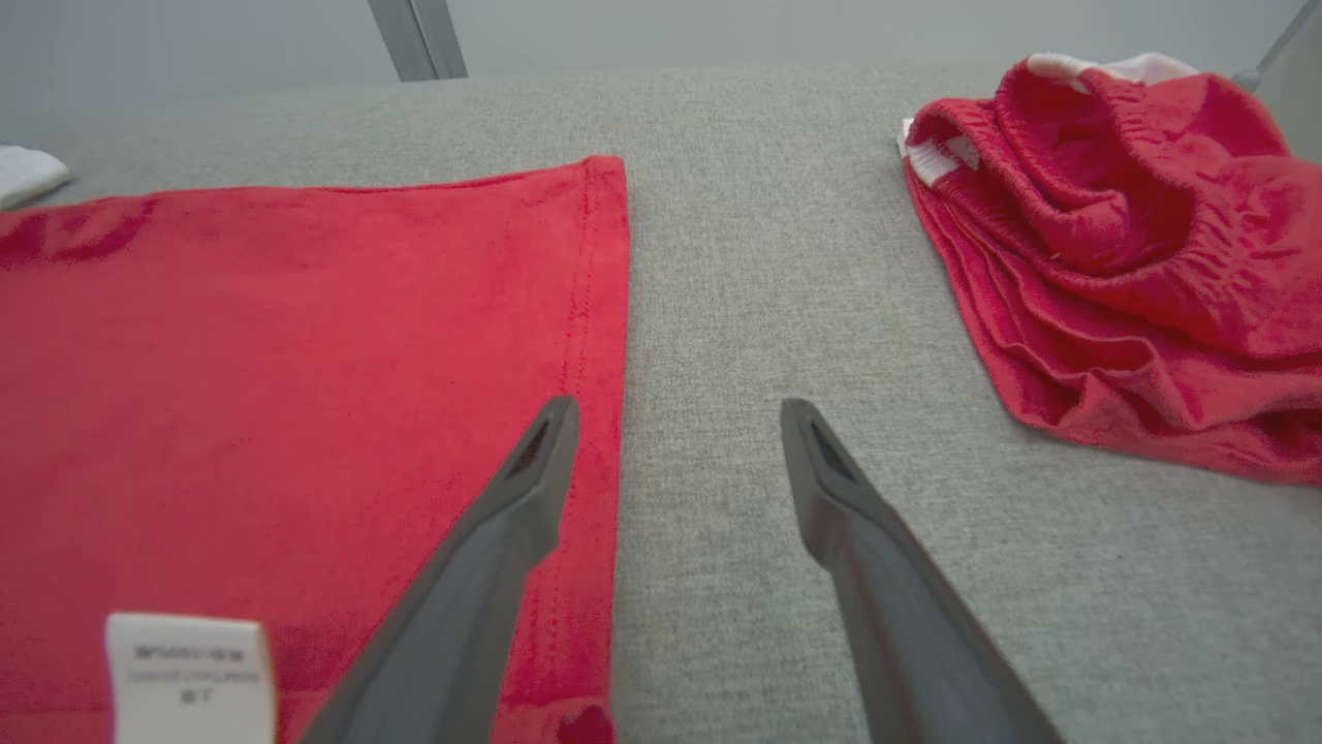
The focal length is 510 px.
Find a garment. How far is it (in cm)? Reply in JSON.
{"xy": [1118, 199], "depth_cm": 13.9}
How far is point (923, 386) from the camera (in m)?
0.148
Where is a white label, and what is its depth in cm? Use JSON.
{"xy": [190, 662], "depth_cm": 8.4}
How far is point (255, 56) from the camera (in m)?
0.515
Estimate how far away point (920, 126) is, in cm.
19.2
